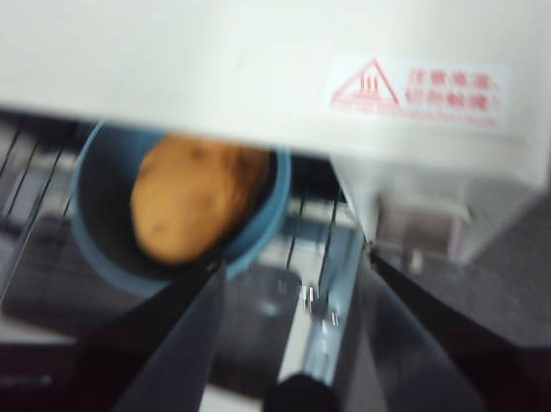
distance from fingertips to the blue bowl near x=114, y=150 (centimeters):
19
